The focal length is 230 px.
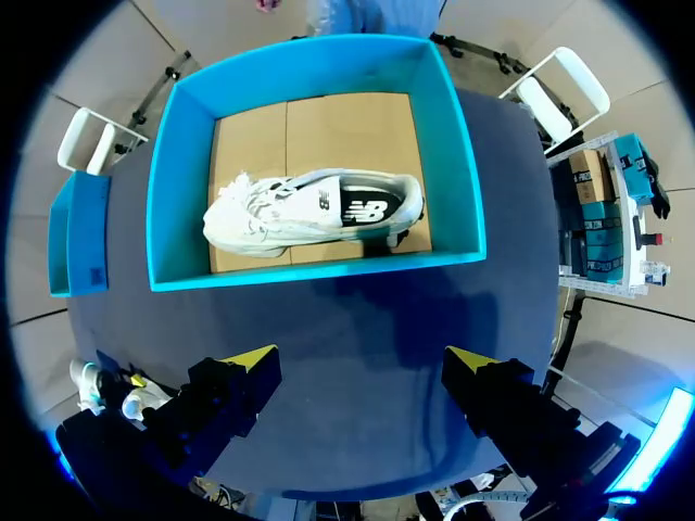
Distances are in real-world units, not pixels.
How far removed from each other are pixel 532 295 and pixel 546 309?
6.6 centimetres

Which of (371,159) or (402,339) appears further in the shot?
(402,339)

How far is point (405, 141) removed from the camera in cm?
32.0

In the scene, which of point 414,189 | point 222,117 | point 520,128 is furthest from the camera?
point 520,128

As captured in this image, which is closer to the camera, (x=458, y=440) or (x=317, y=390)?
(x=317, y=390)

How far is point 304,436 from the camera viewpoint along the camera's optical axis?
0.35 metres

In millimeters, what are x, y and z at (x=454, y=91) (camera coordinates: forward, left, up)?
(188, -105, 200)

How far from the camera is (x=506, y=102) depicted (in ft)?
1.08

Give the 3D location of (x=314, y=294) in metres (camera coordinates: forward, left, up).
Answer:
(0.333, 0.071, -0.041)

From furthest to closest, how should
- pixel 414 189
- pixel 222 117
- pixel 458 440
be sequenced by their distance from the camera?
pixel 458 440 → pixel 222 117 → pixel 414 189

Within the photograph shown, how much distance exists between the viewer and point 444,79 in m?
0.19

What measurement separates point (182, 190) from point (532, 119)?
70.1 centimetres

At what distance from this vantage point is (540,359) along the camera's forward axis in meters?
0.37

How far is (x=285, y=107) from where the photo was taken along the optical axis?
0.30 m

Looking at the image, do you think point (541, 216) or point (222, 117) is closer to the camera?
point (222, 117)

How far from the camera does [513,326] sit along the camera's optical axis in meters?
0.36

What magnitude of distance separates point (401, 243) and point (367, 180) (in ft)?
0.38

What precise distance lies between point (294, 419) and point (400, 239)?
373mm

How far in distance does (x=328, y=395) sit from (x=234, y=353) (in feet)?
0.59

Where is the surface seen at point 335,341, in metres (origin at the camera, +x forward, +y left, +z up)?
(0.340, 0.042, -0.115)

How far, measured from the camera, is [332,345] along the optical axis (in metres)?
0.34

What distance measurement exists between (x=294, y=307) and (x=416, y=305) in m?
0.19

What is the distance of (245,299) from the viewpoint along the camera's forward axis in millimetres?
327
